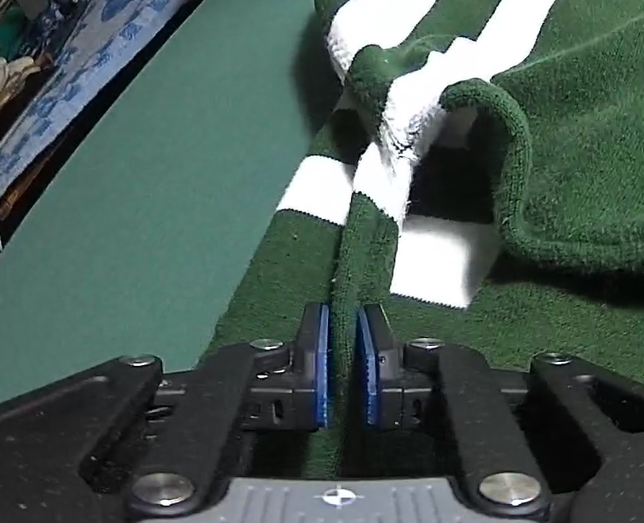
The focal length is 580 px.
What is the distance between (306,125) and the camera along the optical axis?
10.37 inches

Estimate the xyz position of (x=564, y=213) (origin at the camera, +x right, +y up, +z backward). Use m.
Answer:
(0.062, 0.011, -0.142)

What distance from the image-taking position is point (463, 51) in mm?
209

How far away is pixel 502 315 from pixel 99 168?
28.3 cm

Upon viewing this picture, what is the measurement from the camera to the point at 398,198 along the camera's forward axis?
182 mm

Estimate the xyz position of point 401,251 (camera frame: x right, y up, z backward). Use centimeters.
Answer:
(2.5, 0.3, -18.3)

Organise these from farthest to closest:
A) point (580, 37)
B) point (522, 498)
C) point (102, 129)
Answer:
point (102, 129), point (580, 37), point (522, 498)

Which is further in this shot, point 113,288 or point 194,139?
point 194,139

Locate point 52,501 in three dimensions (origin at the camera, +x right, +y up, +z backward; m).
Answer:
(-0.030, -0.028, -0.058)

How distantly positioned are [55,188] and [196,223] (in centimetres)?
17.0

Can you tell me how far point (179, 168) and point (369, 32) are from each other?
0.418ft

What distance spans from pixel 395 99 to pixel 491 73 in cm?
4.3

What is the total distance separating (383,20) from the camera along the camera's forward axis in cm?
22.9

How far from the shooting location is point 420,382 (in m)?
0.093

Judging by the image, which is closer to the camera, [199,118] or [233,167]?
[233,167]

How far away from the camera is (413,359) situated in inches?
3.91

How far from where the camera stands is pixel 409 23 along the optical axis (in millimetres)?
231

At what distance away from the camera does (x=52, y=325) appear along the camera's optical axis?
0.897 feet

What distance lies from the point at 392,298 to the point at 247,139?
140mm

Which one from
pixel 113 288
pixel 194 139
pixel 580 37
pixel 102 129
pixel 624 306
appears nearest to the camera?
pixel 624 306

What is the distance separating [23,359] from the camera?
270mm

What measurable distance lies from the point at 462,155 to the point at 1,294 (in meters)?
0.284

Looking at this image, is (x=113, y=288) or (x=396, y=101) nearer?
(x=396, y=101)
